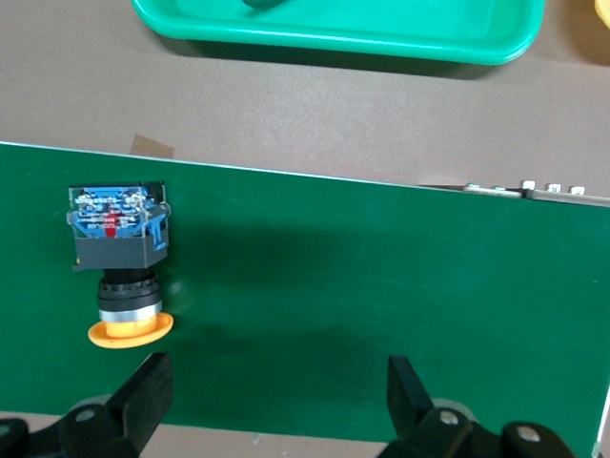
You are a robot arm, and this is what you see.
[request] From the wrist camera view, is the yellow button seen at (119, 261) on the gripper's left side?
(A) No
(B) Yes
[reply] B
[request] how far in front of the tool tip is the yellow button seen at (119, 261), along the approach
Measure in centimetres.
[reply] 1.4 centimetres.
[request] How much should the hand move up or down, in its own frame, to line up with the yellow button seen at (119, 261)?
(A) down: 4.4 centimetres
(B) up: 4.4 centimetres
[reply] B
